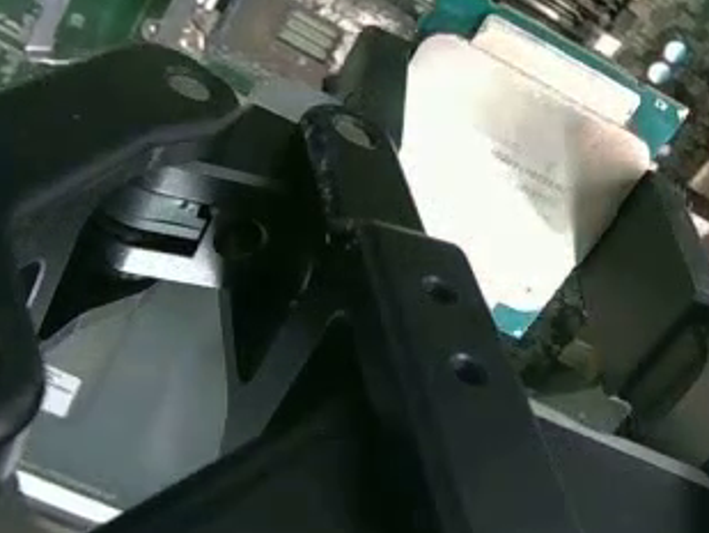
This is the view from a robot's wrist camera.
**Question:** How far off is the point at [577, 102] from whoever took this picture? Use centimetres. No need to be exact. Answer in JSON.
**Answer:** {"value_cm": 14}

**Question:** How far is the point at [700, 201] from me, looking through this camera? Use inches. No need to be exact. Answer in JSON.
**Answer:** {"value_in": 13}

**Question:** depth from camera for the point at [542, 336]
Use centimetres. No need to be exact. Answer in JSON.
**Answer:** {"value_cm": 39}

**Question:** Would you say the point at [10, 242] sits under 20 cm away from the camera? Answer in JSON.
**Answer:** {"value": true}

